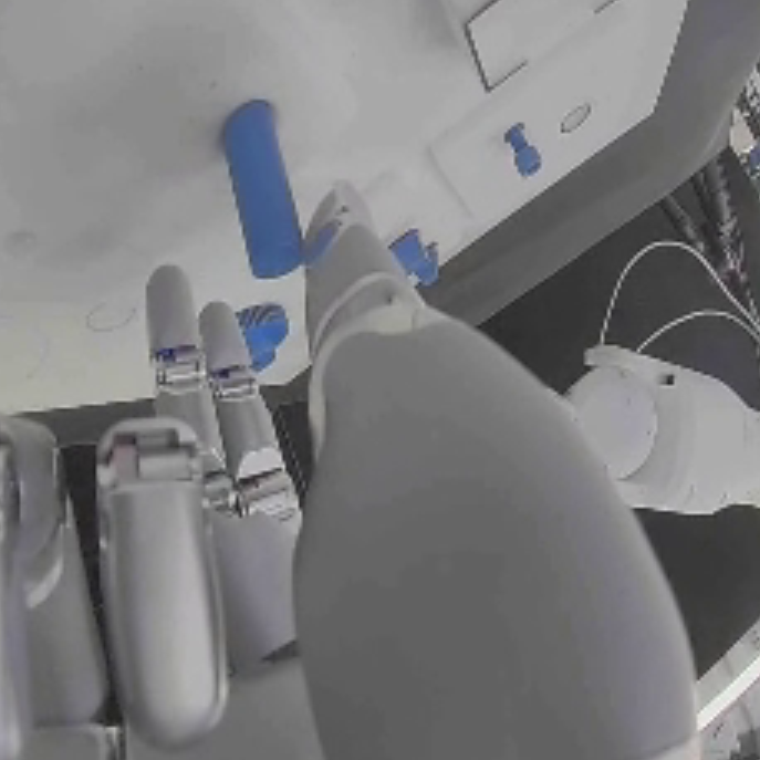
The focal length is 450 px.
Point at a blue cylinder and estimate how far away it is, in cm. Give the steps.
Pixel: (263, 197)
Edges: (243, 106), (282, 275)
Apparent size = √((282 - 243)² + (275 - 106)²) = 173 px
Actual size ≈ 4.4 cm
Depth = focal length · actual size / apparent size = 450 · 4.4 / 173 = 11.4 cm
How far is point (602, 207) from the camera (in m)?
0.476
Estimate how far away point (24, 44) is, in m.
0.074
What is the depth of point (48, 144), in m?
0.098
